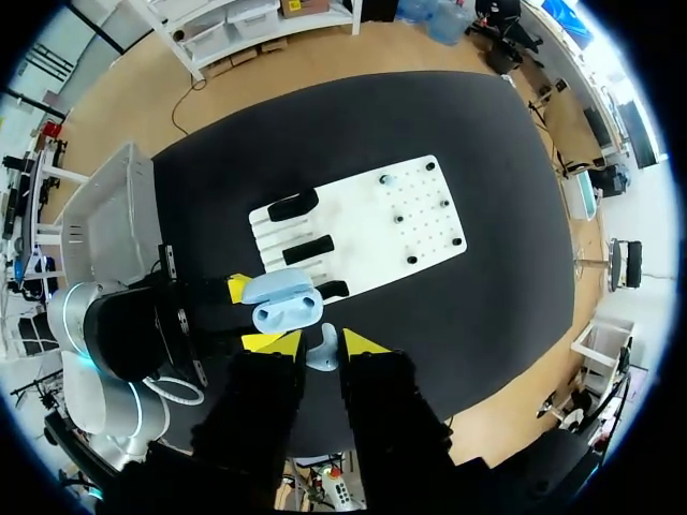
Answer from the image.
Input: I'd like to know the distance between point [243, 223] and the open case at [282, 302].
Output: approx 21.2 cm
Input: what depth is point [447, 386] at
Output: Point [447, 386] sits about 31.8 cm away.
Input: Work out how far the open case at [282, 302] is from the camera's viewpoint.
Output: The depth is 14.7 cm.
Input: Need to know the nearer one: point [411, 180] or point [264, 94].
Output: Going with point [411, 180].
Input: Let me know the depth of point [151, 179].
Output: I'd say 30.9 cm.
